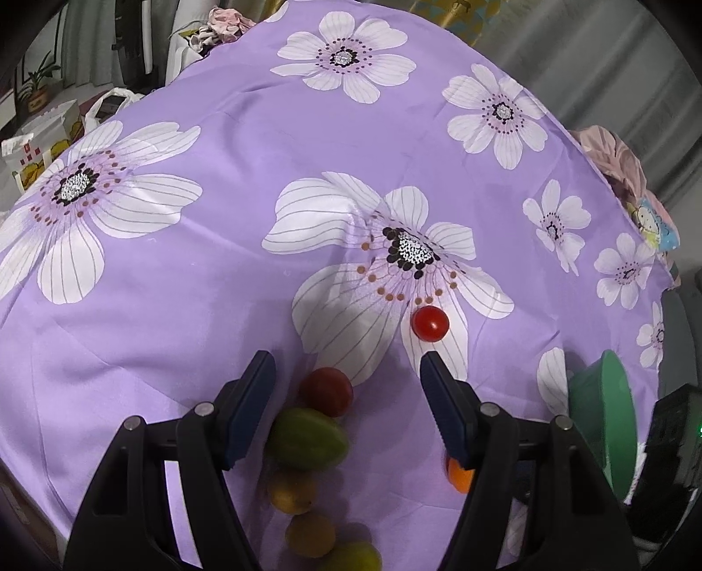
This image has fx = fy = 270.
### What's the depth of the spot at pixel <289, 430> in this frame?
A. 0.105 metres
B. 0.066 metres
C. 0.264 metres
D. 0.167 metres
A

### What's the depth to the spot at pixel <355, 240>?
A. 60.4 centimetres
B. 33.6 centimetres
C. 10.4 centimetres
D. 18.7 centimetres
D

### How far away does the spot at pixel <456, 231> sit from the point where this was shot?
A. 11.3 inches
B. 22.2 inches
A

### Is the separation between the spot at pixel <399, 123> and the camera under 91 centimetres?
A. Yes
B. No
A

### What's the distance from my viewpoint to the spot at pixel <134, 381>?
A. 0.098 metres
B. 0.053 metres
A

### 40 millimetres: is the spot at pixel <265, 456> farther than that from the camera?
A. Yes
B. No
A

